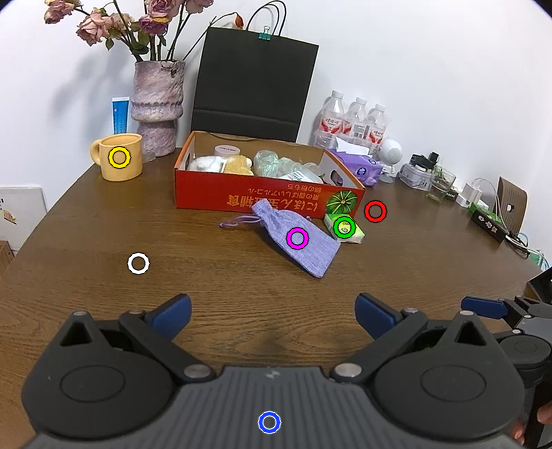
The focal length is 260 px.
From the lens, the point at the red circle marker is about 53.9 cm away.
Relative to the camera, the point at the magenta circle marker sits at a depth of 34.4 cm.
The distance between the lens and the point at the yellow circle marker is 41.4 cm.
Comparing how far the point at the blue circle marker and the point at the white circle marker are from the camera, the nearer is the point at the blue circle marker.
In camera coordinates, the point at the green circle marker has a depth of 41.3 cm.
